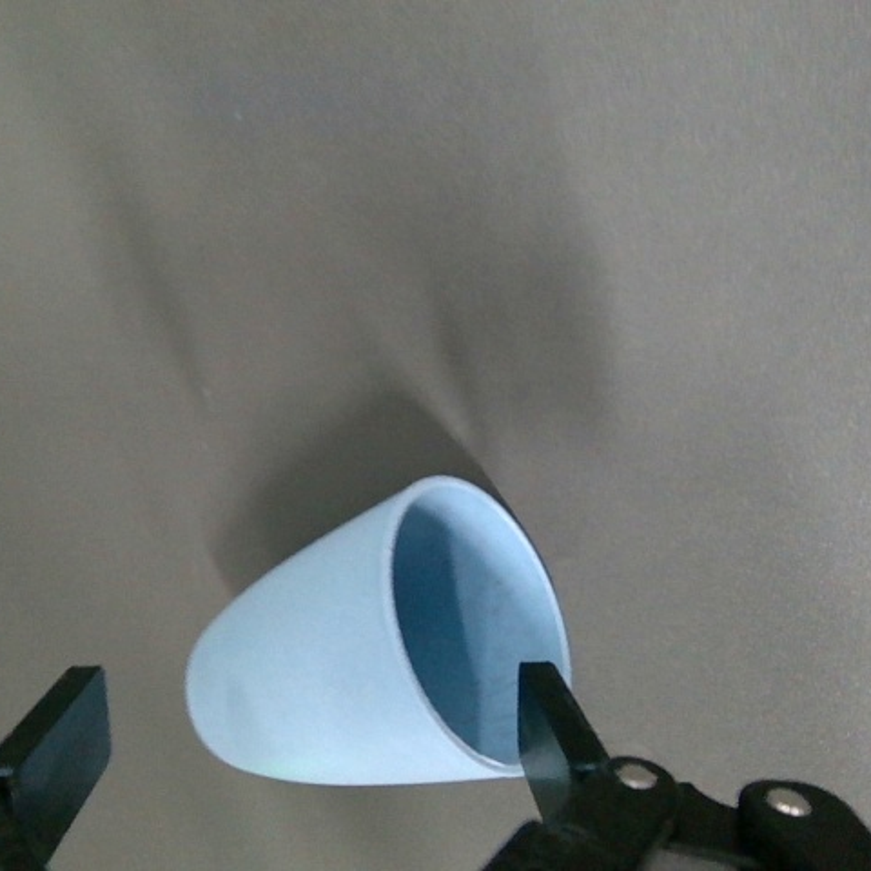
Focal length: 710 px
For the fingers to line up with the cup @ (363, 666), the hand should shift 1.1cm to the right.
